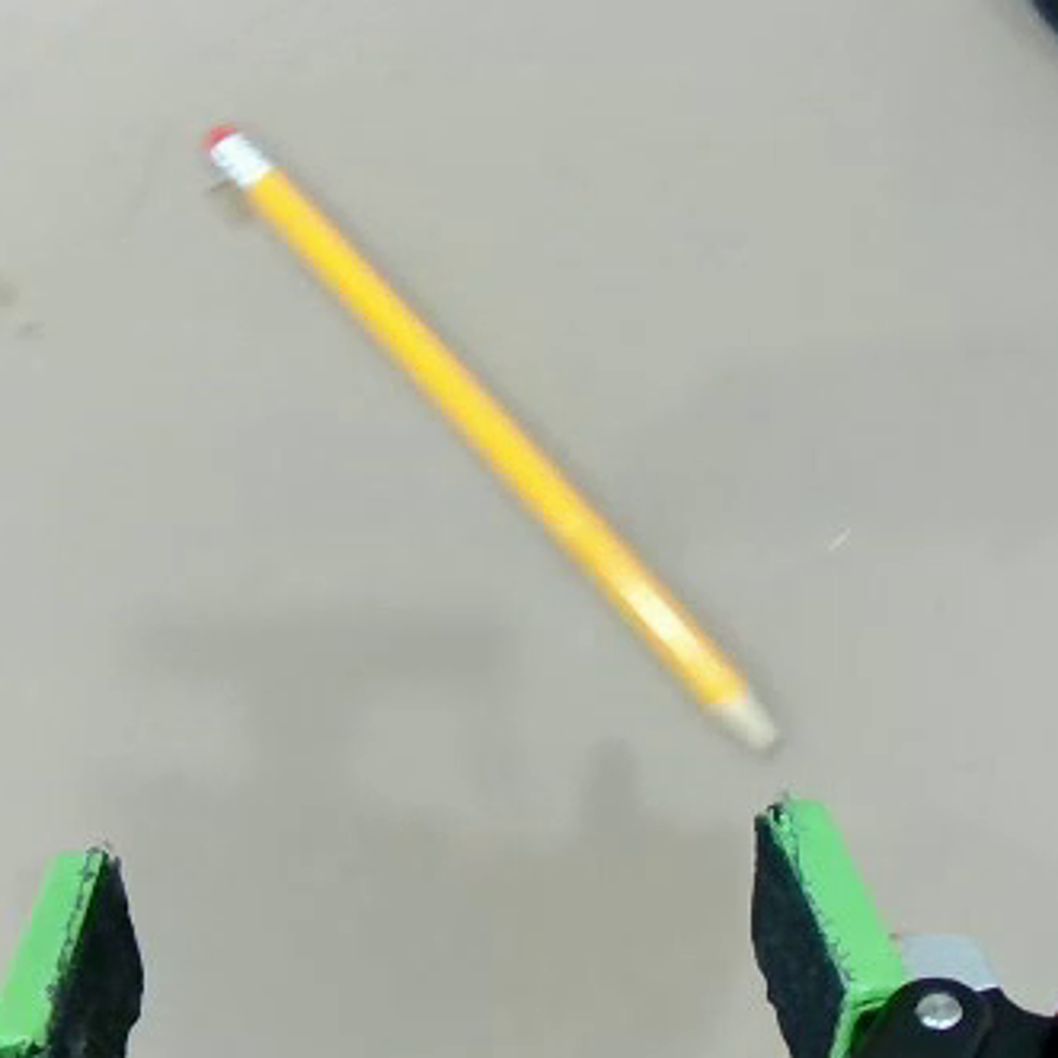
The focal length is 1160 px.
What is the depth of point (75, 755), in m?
0.251
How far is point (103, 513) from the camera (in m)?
0.253
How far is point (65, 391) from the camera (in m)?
0.255
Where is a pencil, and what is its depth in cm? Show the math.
Position in the image: (279, 202)
Edges: (218, 131), (773, 745)
Size in pixels = √((773 - 218)² + (745 - 131)²) = 828 px
Real size ≈ 18.1 cm
Depth = focal length · real size / size in pixels = 1160 · 18.1 / 828 = 25.4 cm
